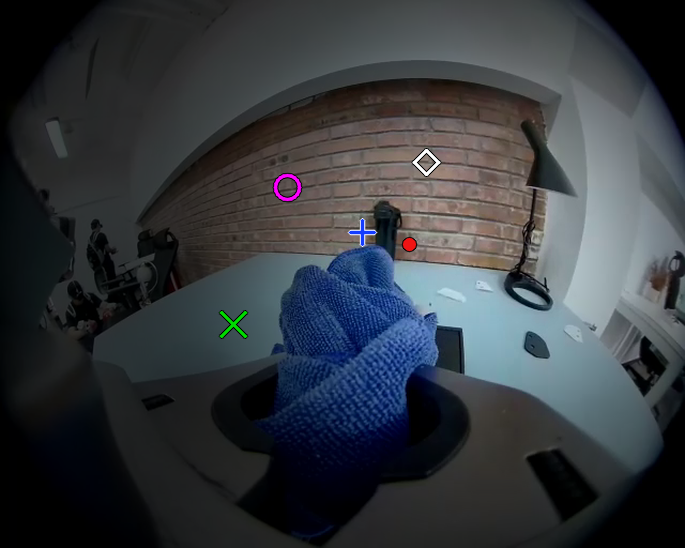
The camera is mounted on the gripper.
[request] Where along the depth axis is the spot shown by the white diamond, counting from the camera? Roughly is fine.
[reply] 45 cm
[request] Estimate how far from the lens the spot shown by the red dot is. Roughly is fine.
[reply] 57 cm
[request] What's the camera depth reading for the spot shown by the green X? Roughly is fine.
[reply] 28 cm
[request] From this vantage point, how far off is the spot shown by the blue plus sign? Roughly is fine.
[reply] 62 cm
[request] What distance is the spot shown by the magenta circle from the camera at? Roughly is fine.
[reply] 66 cm
